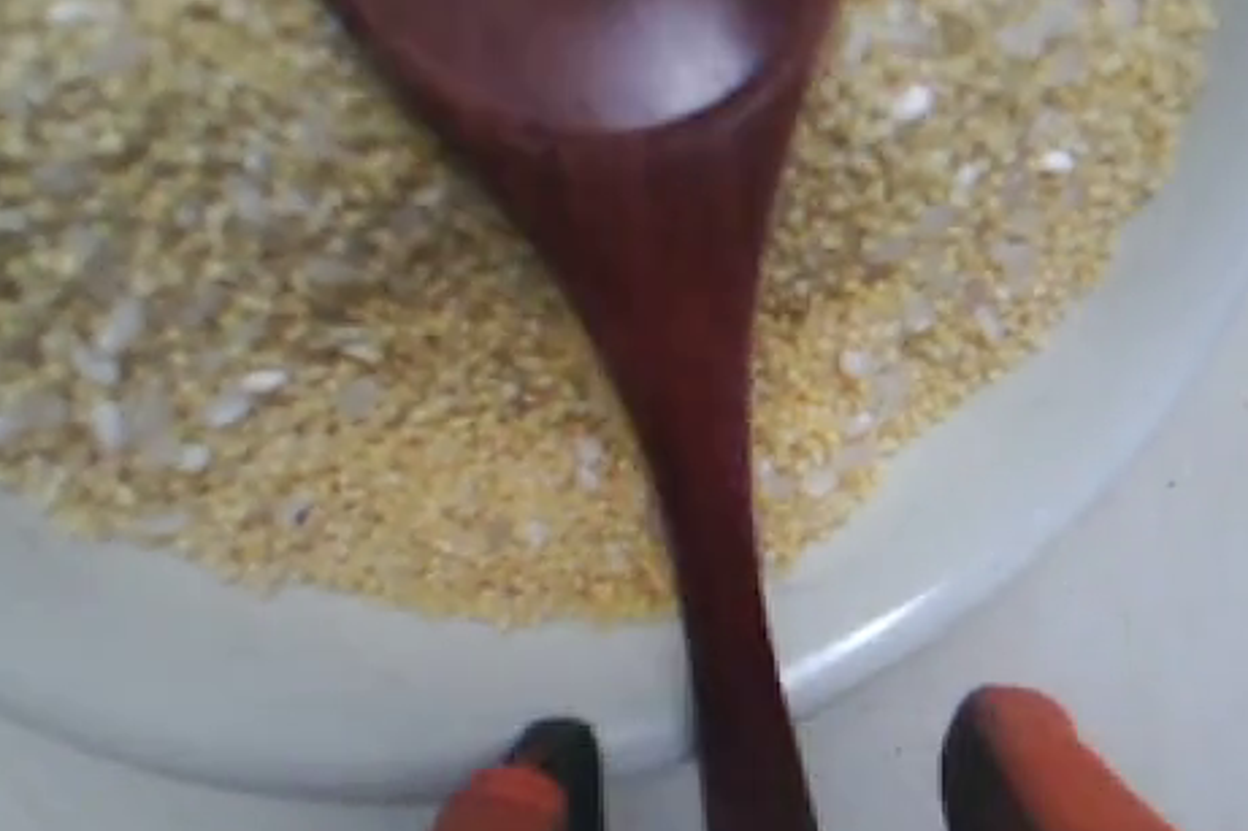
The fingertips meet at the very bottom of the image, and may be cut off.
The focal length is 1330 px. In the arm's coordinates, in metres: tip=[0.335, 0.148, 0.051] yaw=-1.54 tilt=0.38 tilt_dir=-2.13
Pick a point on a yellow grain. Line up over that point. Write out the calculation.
Yellow grain: at (182, 347)
Spot straight below the gripper: (769, 785)
Error right in the picture ≈ -0.043 m
Error up in the picture ≈ 0.042 m
Picture right, in the arm's axes = (cos(yaw), sin(yaw)) = (cos(-1.54), sin(-1.54)) = (0.031, -1.000)
Picture up, in the arm's axes = (-sin(yaw), cos(yaw)) = (1.000, 0.031)
Move = error right × picture right + error up × picture up = -0.043 × (0.031, -1.000) + 0.042 × (1.000, 0.031) = (0.041, 0.044) m
New position = tip + move = (0.335, 0.148) + (0.041, 0.044) = (0.376, 0.192) m
Distance to move = √(0.041² + 0.044²) = 0.060 m
Lined up to begin with (within 0.02 m)? 0.060 ≥ 0.02, so no
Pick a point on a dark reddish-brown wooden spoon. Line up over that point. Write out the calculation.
Dark reddish-brown wooden spoon: at (680, 320)
Spot straight below the gripper: (769, 785)
Error right in the picture ≈ -0.005 m
Error up in the picture ≈ 0.043 m
Picture right, in the arm's axes = (cos(yaw), sin(yaw)) = (cos(-1.54), sin(-1.54)) = (0.031, -1.000)
Picture up, in the arm's axes = (-sin(yaw), cos(yaw)) = (1.000, 0.031)
Move = error right × picture right + error up × picture up = -0.005 × (0.031, -1.000) + 0.043 × (1.000, 0.031) = (0.043, 0.006) m
New position = tip + move = (0.335, 0.148) + (0.043, 0.006) = (0.378, 0.154) m
Distance to move = √(0.043² + 0.006²) = 0.043 m
Lined up to begin with (within 0.02 m)? 0.043 ≥ 0.02, so no
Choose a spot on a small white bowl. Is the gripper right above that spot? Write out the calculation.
Small white bowl: at (1046, 512)
Spot straight below the gripper: (769, 785)
Error right in the picture ≈ 0.033 m
Error up in the picture ≈ 0.017 m
Picture right, in the arm's axes = (cos(yaw), sin(yaw)) = (cos(-1.54), sin(-1.54)) = (0.031, -1.000)
Picture up, in the arm's axes = (-sin(yaw), cos(yaw)) = (1.000, 0.031)
Move = error right × picture right + error up × picture up = 0.033 × (0.031, -1.000) + 0.017 × (1.000, 0.031) = (0.018, -0.032) m
New position = tip + move = (0.335, 0.148) + (0.018, -0.032) = (0.353, 0.116) m
Distance to move = √(0.018² + (-0.032)²) = 0.037 m
Lined up (within 0.02 m)? 0.037 ≥ 0.02, so no
